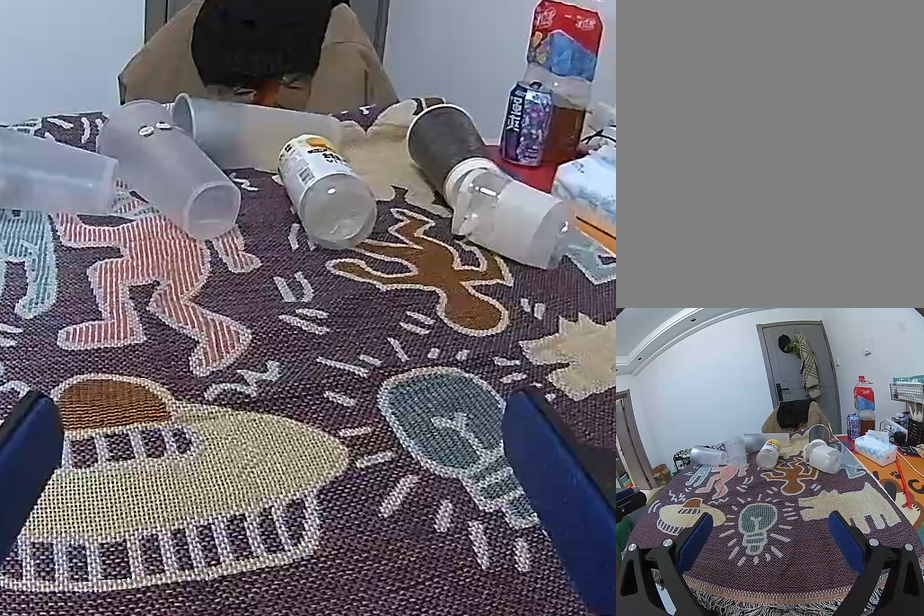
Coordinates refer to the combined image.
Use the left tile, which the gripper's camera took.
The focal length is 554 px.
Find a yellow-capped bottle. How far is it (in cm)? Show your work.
Location: (326, 195)
Edges: (292, 207), (359, 174)
Span in pixels = √((359 - 292)² + (207 - 174)²) = 75 px
True span ≈ 6.1 cm
Depth = focal length · true span / span in pixels = 554 · 6.1 / 75 = 45.1 cm
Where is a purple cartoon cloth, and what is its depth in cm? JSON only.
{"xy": [281, 364], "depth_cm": 33.2}
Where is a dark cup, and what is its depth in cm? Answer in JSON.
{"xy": [448, 140], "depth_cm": 56.1}
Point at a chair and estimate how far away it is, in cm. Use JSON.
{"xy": [263, 51], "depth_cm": 111.2}
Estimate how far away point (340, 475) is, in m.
0.262
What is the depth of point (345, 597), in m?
0.200
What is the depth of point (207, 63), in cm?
114.4
